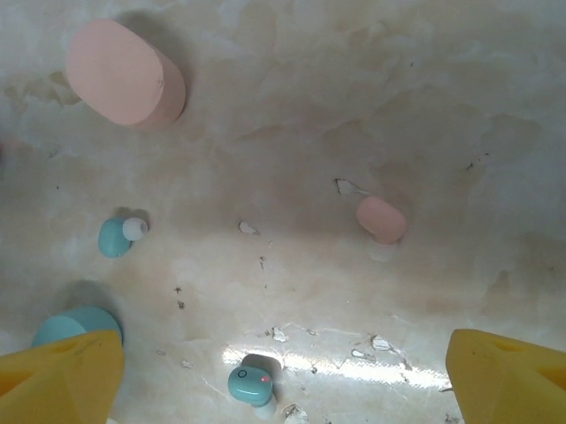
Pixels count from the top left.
- Dragging the pink bud to the right in the image: toward the centre or away from the centre?
- away from the centre
- In a selfie-style mirrored version of this photo, is the pink bud on the left side?
- yes
- Facing the lens head-on, would the closed pink case at (124,72) be off to your left or right?
- right
